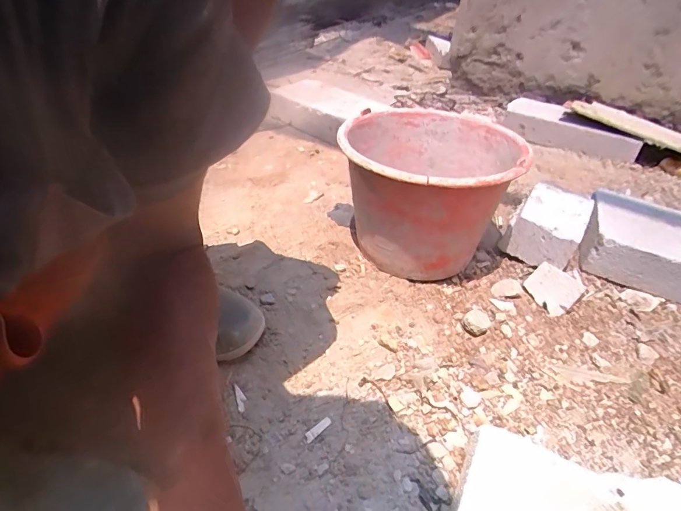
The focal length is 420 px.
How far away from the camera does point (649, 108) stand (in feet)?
3.821

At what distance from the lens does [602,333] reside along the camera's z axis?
0.597m

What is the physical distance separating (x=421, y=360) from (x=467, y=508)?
7.78 inches

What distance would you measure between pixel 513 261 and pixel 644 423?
292 mm

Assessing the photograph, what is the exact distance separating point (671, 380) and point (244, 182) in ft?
2.518

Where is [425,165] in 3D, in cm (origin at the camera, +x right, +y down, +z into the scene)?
(15.5, -16.3, 75.4)

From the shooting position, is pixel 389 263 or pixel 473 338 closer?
pixel 473 338

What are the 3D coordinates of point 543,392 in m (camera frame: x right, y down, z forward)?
(0.254, 0.172, 0.521)

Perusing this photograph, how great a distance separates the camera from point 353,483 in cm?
43.1

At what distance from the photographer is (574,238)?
0.630 m

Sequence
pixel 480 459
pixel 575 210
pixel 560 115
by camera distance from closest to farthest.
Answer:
pixel 480 459, pixel 575 210, pixel 560 115

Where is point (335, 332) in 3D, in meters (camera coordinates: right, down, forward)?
(-0.007, 0.107, 0.575)

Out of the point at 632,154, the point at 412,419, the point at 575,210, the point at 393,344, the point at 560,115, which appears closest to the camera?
the point at 412,419

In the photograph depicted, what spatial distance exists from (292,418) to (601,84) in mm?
1383

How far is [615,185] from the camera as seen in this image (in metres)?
0.963

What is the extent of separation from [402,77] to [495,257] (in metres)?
1.166

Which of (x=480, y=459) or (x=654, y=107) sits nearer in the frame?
(x=480, y=459)

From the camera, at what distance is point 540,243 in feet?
2.202

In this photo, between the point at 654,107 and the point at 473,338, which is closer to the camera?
the point at 473,338

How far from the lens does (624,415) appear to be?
1.634ft

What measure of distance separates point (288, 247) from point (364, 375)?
10.67 inches

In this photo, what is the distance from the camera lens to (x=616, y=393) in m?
0.521

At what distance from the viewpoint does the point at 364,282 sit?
2.118 ft
